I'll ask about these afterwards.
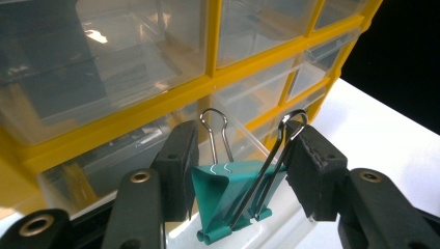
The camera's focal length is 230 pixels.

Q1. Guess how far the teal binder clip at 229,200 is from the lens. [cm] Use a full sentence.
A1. From the viewpoint of this photo, the teal binder clip at 229,200 is 8.1 cm away.

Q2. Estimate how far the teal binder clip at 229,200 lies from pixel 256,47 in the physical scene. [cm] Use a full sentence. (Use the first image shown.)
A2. As the crow flies, pixel 256,47 to the teal binder clip at 229,200 is 14.0 cm.

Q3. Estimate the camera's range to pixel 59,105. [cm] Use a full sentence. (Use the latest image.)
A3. Seen from the camera, pixel 59,105 lies at a depth of 11.0 cm.

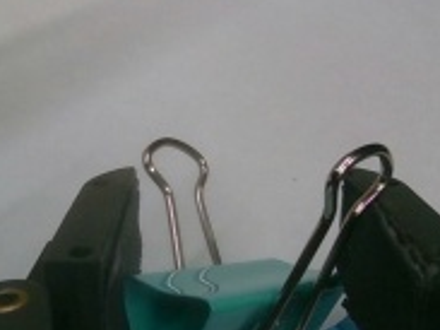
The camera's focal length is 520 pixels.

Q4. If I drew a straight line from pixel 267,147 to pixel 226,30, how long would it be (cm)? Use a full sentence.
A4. As the crow flies, pixel 267,147 to pixel 226,30 is 6.6 cm.

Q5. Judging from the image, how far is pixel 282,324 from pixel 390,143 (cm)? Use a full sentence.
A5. The actual distance between pixel 282,324 and pixel 390,143 is close to 13.6 cm.

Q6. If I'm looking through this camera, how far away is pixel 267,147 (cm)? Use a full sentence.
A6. The range from the camera to pixel 267,147 is 19.0 cm.

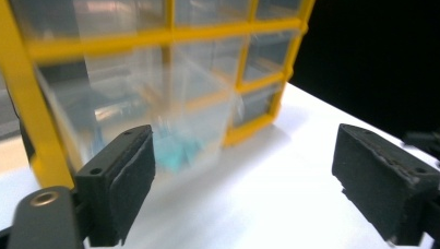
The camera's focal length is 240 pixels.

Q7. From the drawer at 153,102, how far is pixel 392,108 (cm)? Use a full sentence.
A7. The 3D distance between the drawer at 153,102 and pixel 392,108 comes to 104.5 cm.

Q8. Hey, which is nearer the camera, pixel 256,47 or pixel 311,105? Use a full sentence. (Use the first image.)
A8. Between pixel 256,47 and pixel 311,105, the one closer to the camera is pixel 256,47.

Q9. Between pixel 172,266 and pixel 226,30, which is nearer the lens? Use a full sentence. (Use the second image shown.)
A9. Between pixel 226,30 and pixel 172,266, the one that comes first in depth is pixel 172,266.

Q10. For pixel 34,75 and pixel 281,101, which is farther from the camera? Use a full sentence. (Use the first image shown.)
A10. Between pixel 281,101 and pixel 34,75, the one that lies farther from the camera is pixel 281,101.

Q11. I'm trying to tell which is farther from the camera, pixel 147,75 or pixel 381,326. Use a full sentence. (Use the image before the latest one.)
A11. For pixel 147,75 versus pixel 381,326, the deeper object is pixel 147,75.

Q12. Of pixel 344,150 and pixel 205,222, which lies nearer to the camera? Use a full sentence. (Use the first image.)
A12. Looking at pixel 344,150 and pixel 205,222, the camera sits closer to pixel 205,222.

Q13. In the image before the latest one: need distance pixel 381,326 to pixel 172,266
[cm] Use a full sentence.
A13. The estimated distance from pixel 172,266 to pixel 381,326 is 7.6 cm.

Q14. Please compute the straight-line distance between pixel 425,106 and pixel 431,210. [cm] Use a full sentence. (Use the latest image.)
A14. The straight-line distance between pixel 425,106 and pixel 431,210 is 106.8 cm.

